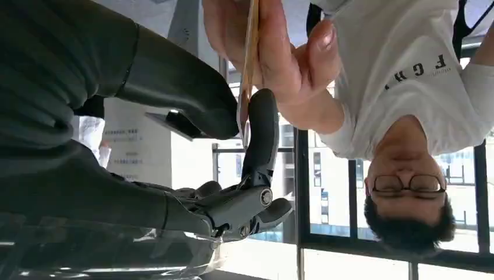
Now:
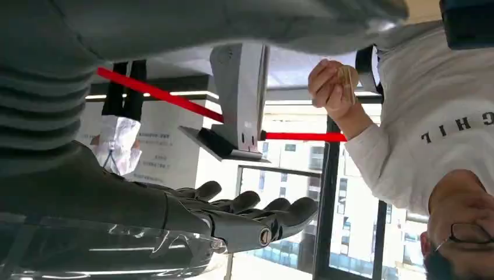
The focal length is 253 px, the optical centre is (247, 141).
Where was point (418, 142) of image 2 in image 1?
[368, 96]
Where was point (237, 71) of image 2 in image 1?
[197, 52]
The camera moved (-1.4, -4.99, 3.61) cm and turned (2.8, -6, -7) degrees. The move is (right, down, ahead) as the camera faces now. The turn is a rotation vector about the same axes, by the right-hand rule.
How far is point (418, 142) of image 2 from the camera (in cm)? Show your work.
Match in image 1: (368, 96)
Lens distortion: small
With the camera's turn undone = (368, 96) rotated by (-2.8, 6, 7) degrees = (406, 124)
Disparity in y = 124 - 142 = -18 px
Pixels from centre = 124 - 141 = -17 px
Depth = (focal length × move down - pixels from centre × move ahead) / disparity = (253 × (-4.99) - (-17) × 3.61) / (-18) = (-1262.47 - (-61.37)) / (-18) = -1201.1 / (-18) = 66.7 cm
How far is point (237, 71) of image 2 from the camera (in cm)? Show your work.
Match in image 1: (197, 52)
Lens distortion: small
With the camera's turn undone = (197, 52) rotated by (-2.8, 6, 7) degrees = (235, 63)
Disparity in y = 63 - 71 = -8 px, too small to triangulate
Depth ≈ 120.4 cm
